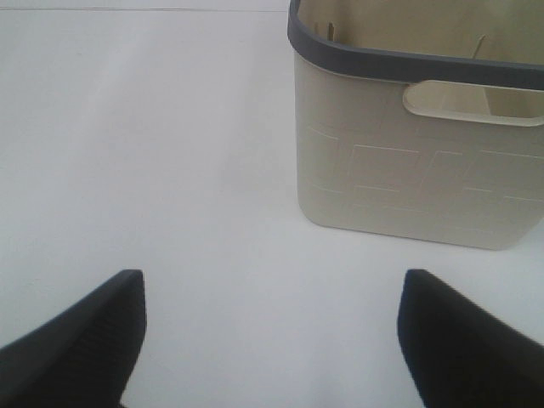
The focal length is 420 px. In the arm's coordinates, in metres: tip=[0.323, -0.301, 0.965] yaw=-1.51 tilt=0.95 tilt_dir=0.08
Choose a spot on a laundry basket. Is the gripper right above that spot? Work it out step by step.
Laundry basket: at (452, 163)
Going straight down, the gripper lands: below the image
Error right in the image ≈ 0.132 m
Error up in the image ≈ 0.146 m
Image right, in the arm's axes = (cos(yaw), sin(yaw)) = (cos(-1.51), sin(-1.51)) = (0.061, -0.998)
Image up, in the arm's axes = (-sin(yaw), cos(yaw)) = (0.998, 0.061)
Move = error right × image right + error up × image up = 0.132 × (0.061, -0.998) + 0.146 × (0.998, 0.061) = (0.154, -0.123) m
Target = tip + move = (0.323, -0.301) + (0.154, -0.123) = (0.477, -0.424) m
Length of the move = √(0.154² + (-0.123)²) = 0.197 m
Lined up (within 0.02 m)? 0.197 ≥ 0.02, so no
